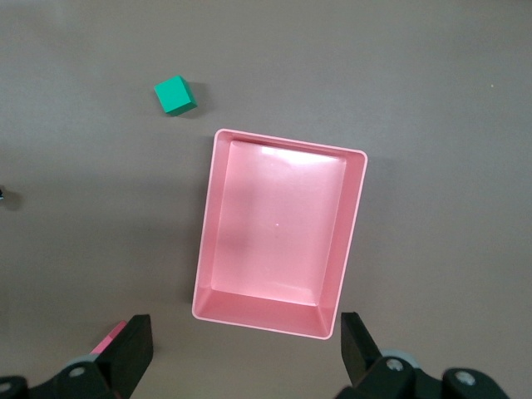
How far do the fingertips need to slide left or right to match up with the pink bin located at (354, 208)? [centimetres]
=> 15.3 centimetres to the right.
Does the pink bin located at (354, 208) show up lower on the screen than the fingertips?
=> No.
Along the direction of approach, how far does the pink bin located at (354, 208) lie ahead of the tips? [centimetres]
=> Looks like 35.6 centimetres.
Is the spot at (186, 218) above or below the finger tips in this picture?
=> In the picture, the spot at (186, 218) is above the finger tips.
